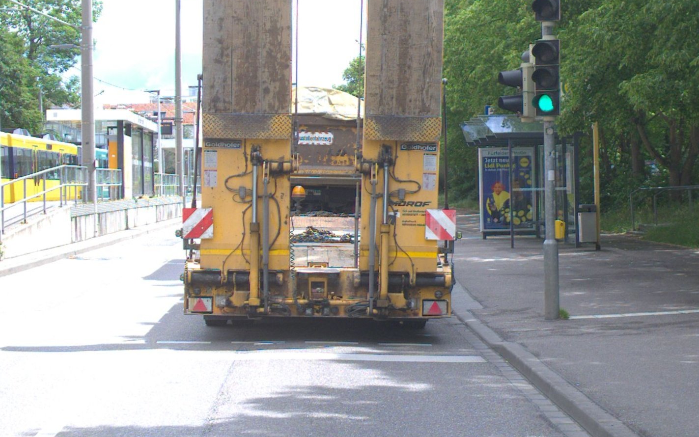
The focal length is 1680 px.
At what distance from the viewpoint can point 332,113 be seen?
2638 centimetres

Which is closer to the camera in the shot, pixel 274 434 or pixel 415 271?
pixel 274 434

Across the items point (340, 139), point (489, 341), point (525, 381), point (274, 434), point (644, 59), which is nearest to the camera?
point (274, 434)

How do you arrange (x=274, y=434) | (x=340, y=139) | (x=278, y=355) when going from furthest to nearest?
(x=340, y=139), (x=278, y=355), (x=274, y=434)

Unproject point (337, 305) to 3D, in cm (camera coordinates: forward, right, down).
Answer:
(1545, -11, 79)

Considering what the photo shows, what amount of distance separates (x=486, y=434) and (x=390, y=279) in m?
5.00

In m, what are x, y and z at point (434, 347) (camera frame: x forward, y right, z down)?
(15.74, 0.80, 1.20)

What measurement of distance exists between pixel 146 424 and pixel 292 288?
16.4 ft

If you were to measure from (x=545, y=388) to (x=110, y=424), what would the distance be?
12.4 ft

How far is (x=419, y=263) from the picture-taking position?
1753cm

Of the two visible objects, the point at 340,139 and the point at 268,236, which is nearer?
the point at 268,236

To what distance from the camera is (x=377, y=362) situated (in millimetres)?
14415

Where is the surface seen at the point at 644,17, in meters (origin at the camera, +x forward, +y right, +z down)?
(20.40, 3.57, -2.41)

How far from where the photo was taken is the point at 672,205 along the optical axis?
44.4 metres

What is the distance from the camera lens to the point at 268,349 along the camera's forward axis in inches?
601

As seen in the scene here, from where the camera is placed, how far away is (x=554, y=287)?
2230cm

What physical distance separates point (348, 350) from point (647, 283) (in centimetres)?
818

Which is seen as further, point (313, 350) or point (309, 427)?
point (313, 350)

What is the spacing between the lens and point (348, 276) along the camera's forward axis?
50.8 ft

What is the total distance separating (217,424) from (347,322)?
16.2ft

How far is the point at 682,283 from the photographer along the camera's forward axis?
22.1 m

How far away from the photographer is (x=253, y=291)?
15519 mm

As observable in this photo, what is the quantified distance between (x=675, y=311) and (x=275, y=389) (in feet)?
24.5
